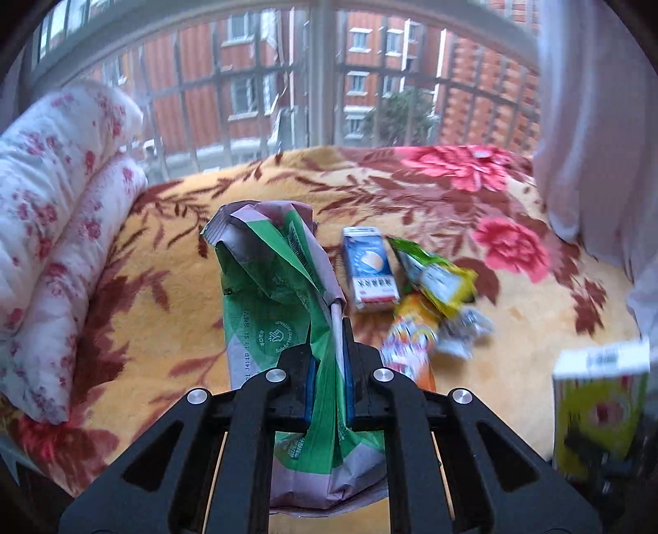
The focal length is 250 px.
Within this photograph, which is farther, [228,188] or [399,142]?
[399,142]

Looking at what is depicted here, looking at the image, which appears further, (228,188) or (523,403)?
(228,188)

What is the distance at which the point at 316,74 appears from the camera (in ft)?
1.420

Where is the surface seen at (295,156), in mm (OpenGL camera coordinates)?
(-80, 248, -524)

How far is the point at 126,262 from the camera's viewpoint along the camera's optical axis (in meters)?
0.314

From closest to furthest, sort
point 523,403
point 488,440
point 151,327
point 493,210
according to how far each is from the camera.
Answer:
point 488,440
point 523,403
point 151,327
point 493,210

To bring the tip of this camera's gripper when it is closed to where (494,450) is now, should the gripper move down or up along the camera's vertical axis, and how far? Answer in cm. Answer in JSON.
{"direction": "down", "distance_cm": 1.9}

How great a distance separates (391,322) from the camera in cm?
29.4

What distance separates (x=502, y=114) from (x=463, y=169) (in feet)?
1.319

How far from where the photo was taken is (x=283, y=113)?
58.6cm

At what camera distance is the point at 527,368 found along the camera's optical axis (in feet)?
0.717

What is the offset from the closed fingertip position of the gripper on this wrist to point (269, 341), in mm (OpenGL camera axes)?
(-36, -9, -10)

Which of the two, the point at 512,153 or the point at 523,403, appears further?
the point at 512,153

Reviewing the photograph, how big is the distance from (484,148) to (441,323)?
0.658 meters

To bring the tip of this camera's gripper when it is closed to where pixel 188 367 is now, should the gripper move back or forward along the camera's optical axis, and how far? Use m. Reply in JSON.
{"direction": "forward", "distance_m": 0.101}

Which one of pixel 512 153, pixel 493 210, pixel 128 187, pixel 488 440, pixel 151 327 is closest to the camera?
pixel 488 440

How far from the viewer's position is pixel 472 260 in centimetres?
36.3

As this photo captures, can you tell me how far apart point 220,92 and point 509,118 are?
965 mm

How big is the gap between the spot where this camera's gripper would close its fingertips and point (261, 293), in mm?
50

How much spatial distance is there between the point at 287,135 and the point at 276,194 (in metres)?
0.298

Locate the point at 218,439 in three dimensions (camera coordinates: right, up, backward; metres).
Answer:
(-0.036, -0.055, -0.061)

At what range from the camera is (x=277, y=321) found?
14.7cm

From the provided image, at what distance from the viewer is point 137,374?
0.210 metres

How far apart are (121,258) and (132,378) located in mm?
223

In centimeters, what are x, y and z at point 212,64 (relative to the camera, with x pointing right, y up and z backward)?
(-30.6, 52.3, -44.0)

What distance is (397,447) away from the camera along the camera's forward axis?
4.8 centimetres

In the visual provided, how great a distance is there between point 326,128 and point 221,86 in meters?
0.319
